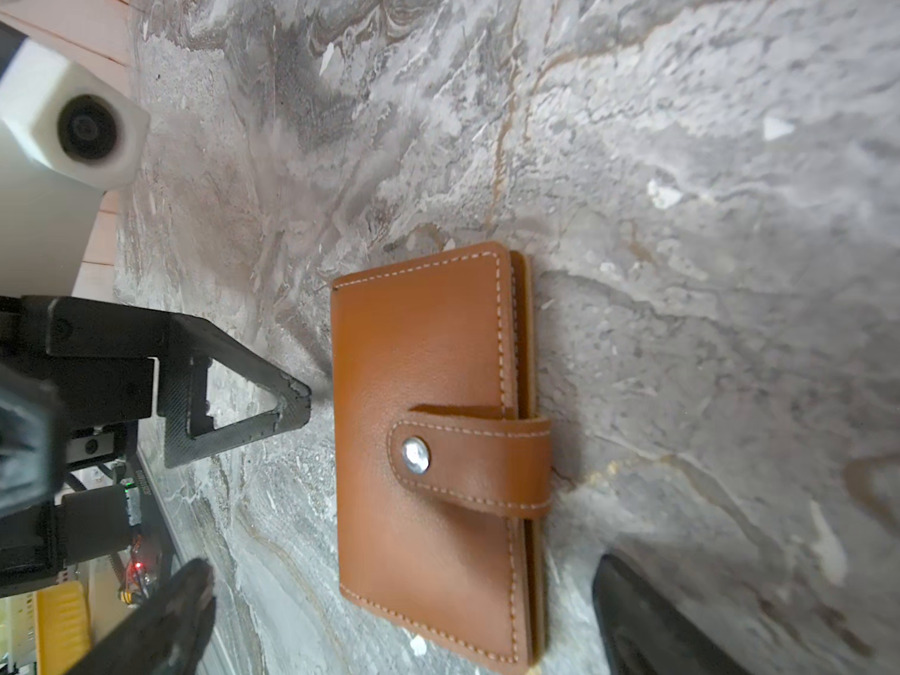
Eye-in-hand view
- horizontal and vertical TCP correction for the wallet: Right: 1.2 centimeters, up: 2.2 centimeters.
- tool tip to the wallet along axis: 2.3 centimeters.
